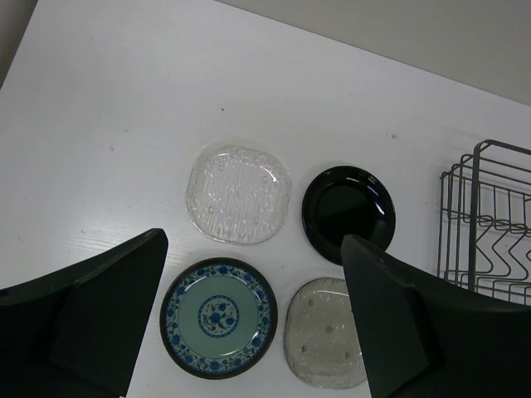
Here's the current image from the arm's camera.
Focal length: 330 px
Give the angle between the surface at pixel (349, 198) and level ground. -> About 1 deg
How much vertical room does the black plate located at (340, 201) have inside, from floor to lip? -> About 0.5 inches
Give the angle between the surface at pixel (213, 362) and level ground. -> About 21 deg
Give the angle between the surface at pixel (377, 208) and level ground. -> About 26 deg
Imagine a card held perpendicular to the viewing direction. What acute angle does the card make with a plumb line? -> About 73 deg
